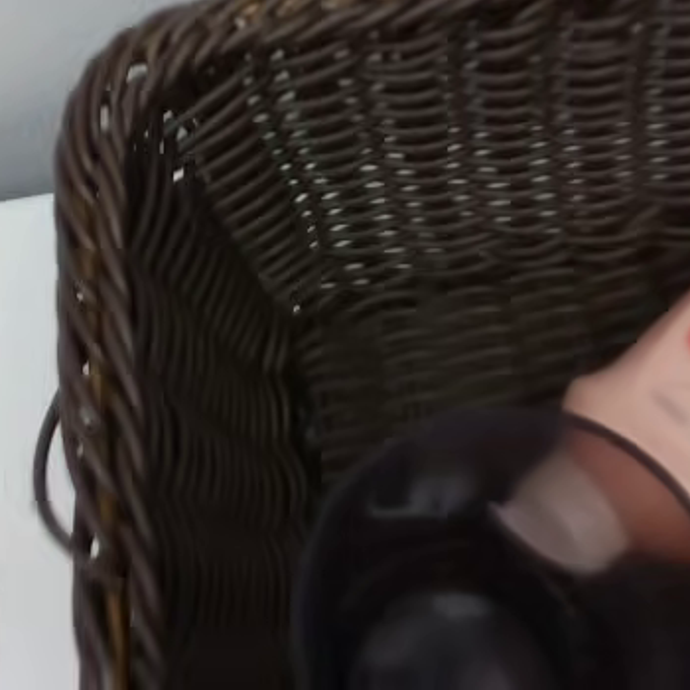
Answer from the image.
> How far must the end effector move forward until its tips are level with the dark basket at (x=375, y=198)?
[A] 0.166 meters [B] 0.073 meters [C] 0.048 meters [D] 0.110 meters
[A] 0.166 meters
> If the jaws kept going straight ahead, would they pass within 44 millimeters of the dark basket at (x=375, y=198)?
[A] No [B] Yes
[B] Yes
